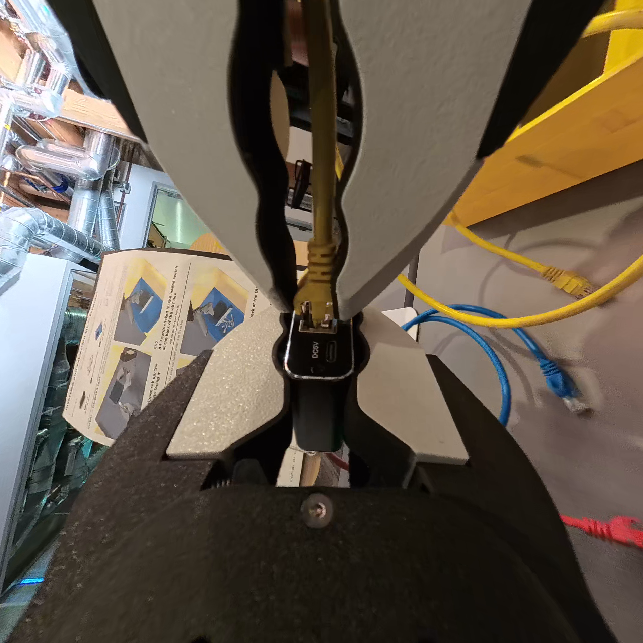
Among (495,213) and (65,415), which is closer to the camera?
(495,213)

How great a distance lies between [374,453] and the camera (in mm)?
69

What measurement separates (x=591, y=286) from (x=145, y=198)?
4.529 metres

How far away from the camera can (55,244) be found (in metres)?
2.541

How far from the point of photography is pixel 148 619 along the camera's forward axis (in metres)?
0.038

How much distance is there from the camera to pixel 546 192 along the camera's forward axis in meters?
0.242

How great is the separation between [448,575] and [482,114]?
0.240 feet

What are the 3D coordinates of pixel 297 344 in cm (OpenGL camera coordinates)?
(-0.8, -0.8, -9.0)

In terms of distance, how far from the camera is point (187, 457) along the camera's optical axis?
0.062 metres

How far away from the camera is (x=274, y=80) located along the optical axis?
8.1 cm

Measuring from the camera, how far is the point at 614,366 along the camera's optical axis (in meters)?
0.186

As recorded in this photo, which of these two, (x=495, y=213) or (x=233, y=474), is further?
(x=495, y=213)

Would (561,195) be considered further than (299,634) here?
Yes

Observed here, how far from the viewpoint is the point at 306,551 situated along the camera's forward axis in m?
0.044

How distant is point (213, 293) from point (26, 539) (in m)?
4.753

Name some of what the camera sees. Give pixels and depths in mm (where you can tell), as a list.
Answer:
- blue cord (501, 375)
- yellow cord (515, 322)
- small black switch (318, 351): 89 mm
- red cord (605, 530)

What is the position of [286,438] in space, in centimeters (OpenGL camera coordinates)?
(-1.0, -3.3, -7.6)

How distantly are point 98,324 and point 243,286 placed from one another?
0.261 m
